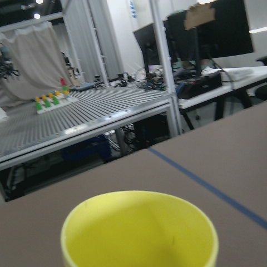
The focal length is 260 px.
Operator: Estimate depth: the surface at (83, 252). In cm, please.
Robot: 14.7 cm
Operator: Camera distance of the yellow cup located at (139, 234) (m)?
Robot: 0.161 m
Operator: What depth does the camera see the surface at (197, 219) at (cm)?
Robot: 14.1 cm
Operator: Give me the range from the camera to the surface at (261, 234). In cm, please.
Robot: 29.3 cm
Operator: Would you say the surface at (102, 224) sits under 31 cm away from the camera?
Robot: Yes
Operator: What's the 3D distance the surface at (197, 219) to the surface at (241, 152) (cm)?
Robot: 38.6 cm
